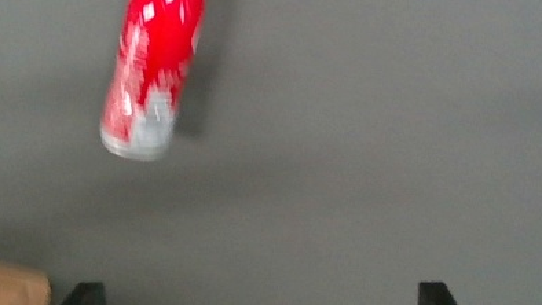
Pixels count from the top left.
If the photo were flipped horizontally, which side would the bottle located at (165, 7) be on, left or right?
a) left
b) right
b
If the robot was trying to centre the bottle located at (165, 7), did its aim overshoot to the right?
a) no
b) yes
b
